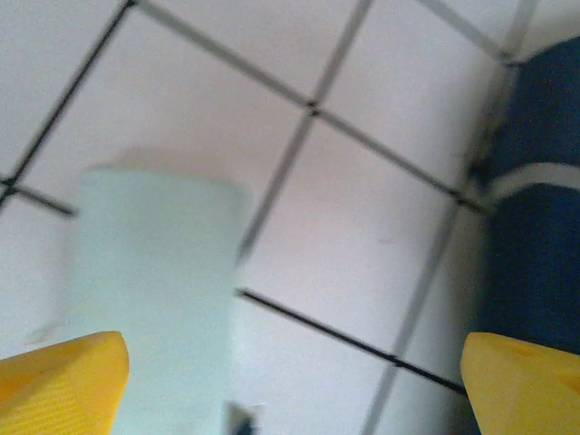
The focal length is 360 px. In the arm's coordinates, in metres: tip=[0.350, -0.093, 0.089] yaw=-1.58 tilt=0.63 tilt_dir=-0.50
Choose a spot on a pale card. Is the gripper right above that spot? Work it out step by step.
Pale card: pixel (154, 290)
Where the gripper would land: (236, 305)
Error right in the picture: about -0.037 m
Error up in the picture: about 0.009 m
Picture right, in the arm's axes = (cos(yaw), sin(yaw)) = (cos(-1.58), sin(-1.58)) = (-0.009, -1.000)
Picture up, in the arm's axes = (-sin(yaw), cos(yaw)) = (1.000, -0.009)
Move = error right * picture right + error up * picture up = -0.037 * (-0.009, -1.000) + 0.009 * (1.000, -0.009) = (0.009, 0.037) m
Target = tip + move = (0.350, -0.093) + (0.009, 0.037) = (0.359, -0.056) m
Length of the move = sqrt(0.009^2 + 0.037^2) = 0.038 m
Lined up (within 0.02 m)? 0.038 >= 0.02, so no
